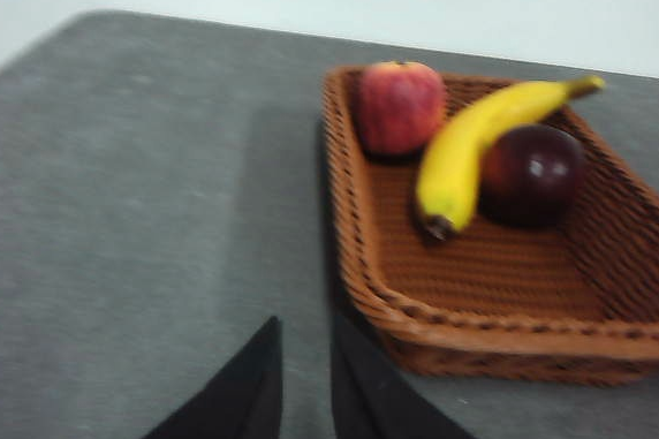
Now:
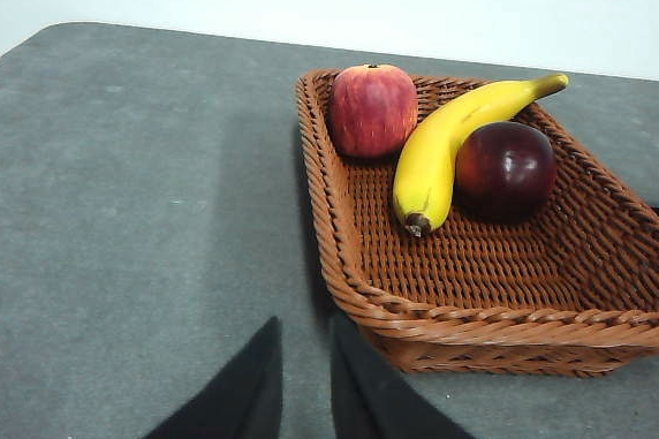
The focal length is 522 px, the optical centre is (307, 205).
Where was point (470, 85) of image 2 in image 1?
[500, 84]
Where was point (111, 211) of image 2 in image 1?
[133, 202]
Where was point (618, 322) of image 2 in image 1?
[640, 333]
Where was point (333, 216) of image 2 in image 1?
[354, 215]
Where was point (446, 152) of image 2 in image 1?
[472, 153]
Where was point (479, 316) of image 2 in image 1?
[499, 323]
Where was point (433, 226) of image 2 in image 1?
[456, 229]
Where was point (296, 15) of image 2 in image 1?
[324, 8]
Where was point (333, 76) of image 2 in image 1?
[360, 72]
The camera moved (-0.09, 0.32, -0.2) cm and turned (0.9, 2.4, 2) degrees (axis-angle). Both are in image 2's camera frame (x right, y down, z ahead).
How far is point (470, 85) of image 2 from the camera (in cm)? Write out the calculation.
Match in image 1: (500, 84)
Lens distortion: small
Without the rotation = (500, 84) rotated by (-0.9, -2.4, -2) degrees = (471, 88)
Parallax in y = 88 − 85 = 3 px, too small to triangulate
Depth ≈ 45.1 cm
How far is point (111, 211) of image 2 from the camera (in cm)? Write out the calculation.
Match in image 1: (133, 202)
Lens distortion: small
Without the rotation = (133, 202) rotated by (-0.9, -2.4, -2) degrees = (108, 217)
Parallax in y = 217 − 211 = 6 px, too small to triangulate
Depth ≈ 34.3 cm
